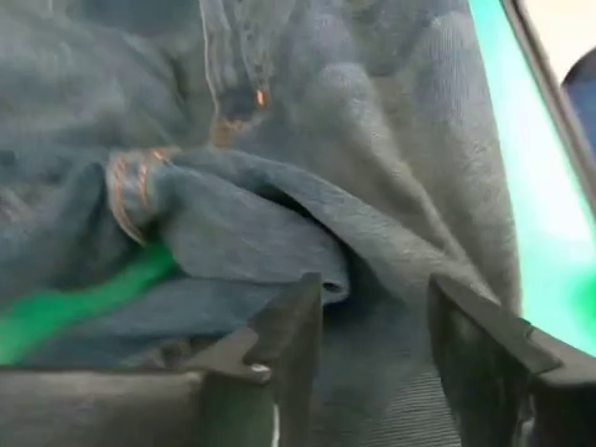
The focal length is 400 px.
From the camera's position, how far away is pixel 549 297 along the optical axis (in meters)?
0.25

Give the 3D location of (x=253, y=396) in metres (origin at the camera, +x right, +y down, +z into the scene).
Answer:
(-0.005, 0.021, 0.049)

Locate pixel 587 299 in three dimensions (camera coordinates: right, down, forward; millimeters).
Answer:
(195, 51, 251)

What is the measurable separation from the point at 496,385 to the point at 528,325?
1.3 centimetres

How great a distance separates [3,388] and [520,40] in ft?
1.20

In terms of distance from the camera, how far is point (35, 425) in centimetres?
3.9

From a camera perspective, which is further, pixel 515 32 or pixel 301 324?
pixel 515 32

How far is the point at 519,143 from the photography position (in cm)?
27.7

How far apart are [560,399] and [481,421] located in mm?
28

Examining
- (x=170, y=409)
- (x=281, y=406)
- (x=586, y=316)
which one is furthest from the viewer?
(x=586, y=316)

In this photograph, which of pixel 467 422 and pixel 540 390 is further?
pixel 467 422

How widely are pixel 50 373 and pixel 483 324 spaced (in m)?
0.07

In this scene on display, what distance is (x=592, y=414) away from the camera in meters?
0.04

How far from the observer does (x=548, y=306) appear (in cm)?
25.0

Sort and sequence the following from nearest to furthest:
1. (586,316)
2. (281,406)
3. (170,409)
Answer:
(170,409) → (281,406) → (586,316)

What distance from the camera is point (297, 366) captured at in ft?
0.23

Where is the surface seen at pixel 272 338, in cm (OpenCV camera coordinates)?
(-0.4, 2.0, 7.0)

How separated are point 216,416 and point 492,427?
0.06 meters

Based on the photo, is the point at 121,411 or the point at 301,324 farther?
the point at 301,324

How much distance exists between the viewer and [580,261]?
258mm

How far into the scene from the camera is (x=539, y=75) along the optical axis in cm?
28.9

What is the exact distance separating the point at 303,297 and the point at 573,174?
10.82 inches

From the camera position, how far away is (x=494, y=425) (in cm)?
6.8
